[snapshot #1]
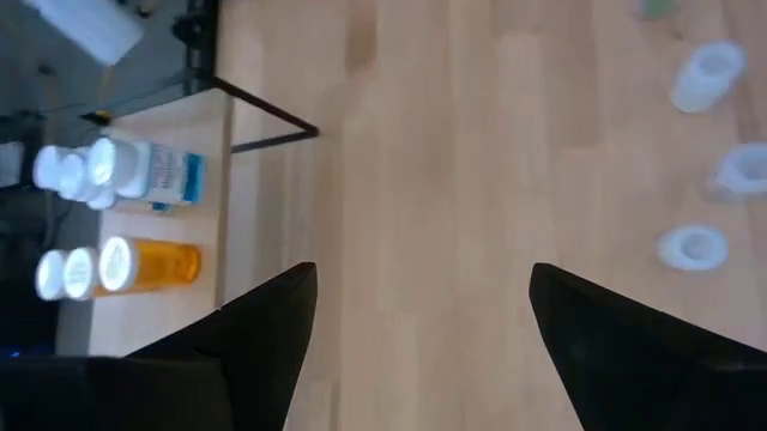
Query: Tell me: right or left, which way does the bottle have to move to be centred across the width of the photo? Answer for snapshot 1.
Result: Right
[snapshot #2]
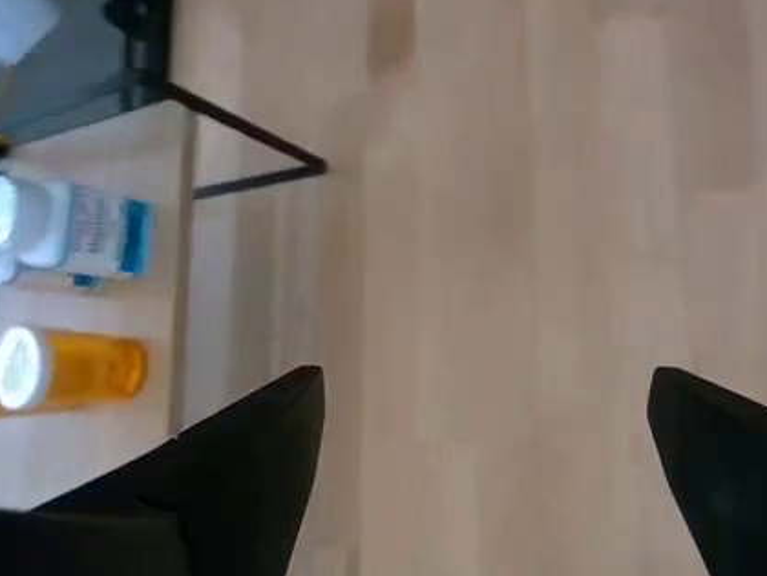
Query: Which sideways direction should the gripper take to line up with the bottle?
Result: Left
